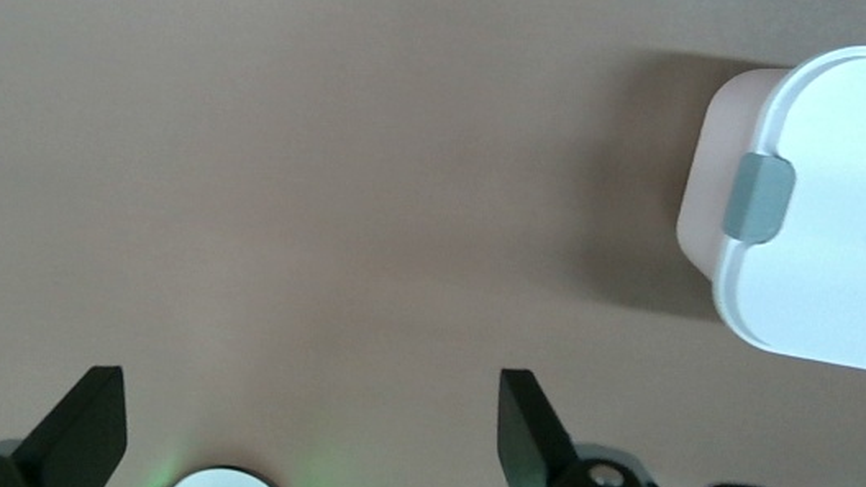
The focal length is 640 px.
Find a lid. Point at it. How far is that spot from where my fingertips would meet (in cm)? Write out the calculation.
Where the fingertips would meet: at (311, 403), depth ≈ 16.4 cm
Lid: at (793, 282), depth ≈ 47.5 cm
Ahead = object depth − fingertip depth = 47.5 − 16.4 = 31.1 cm
Right of the fingertips ≈ 34.3 cm
Down from the fingertips ≈ 2.8 cm
Straight-line distance = √(ahead² + right² + down²) = √(31.1² + 34.3² + 2.8²) = 46.4 cm
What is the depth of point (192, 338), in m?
0.68
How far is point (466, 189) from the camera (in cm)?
63.0
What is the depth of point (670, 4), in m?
0.58
